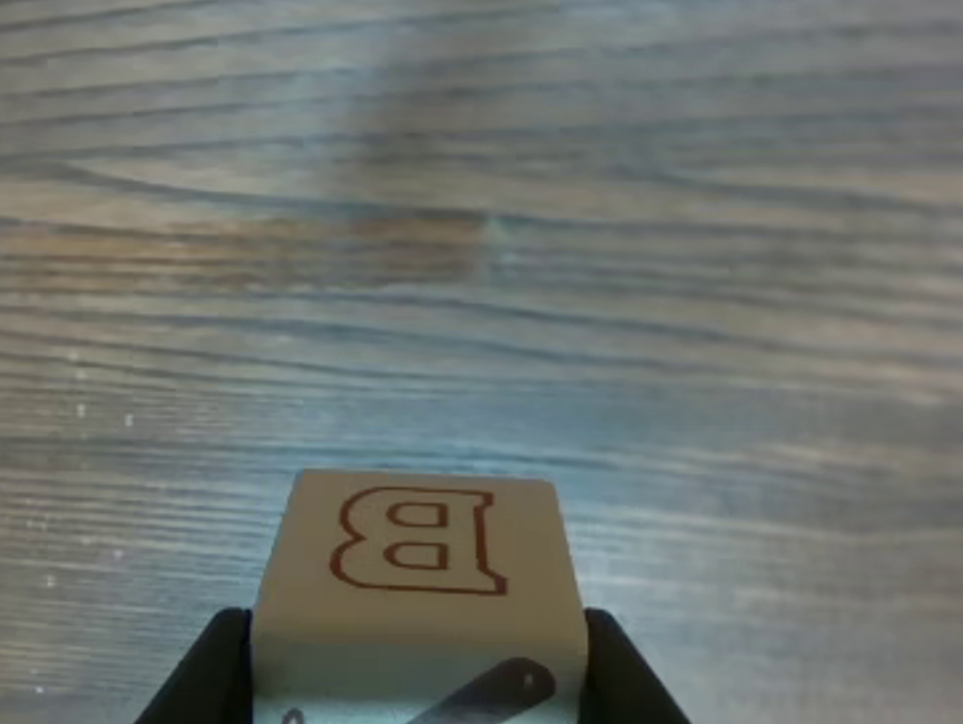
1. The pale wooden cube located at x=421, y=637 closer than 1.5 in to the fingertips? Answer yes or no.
Yes
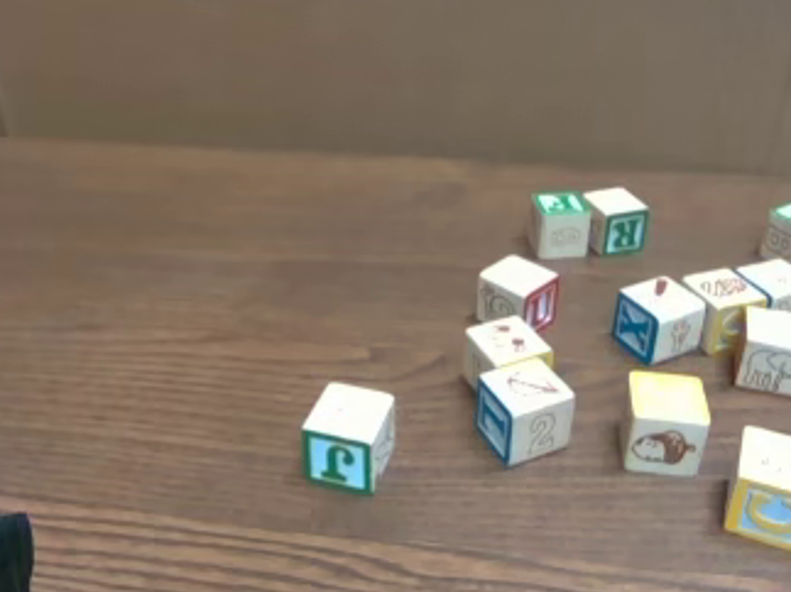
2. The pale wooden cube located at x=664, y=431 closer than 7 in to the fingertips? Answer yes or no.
No
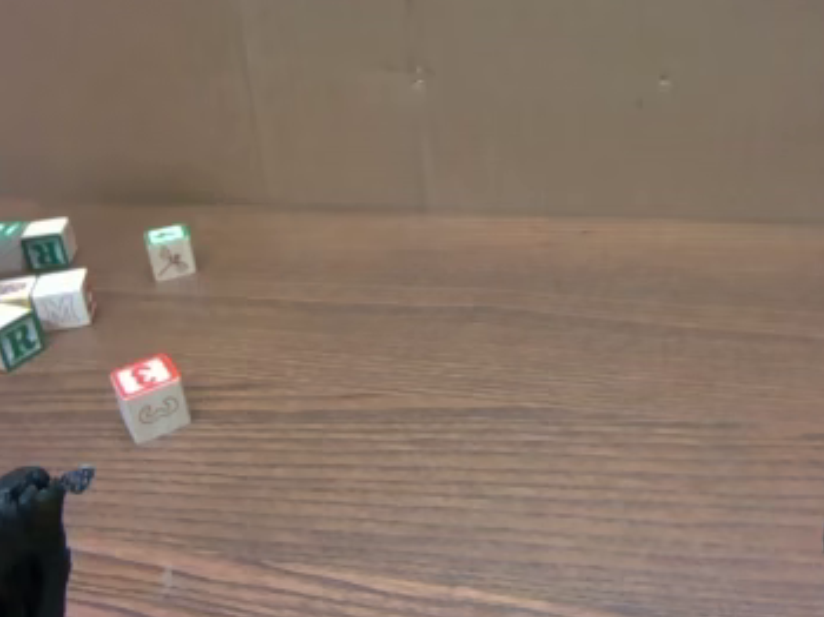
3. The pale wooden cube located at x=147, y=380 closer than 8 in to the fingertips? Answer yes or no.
No
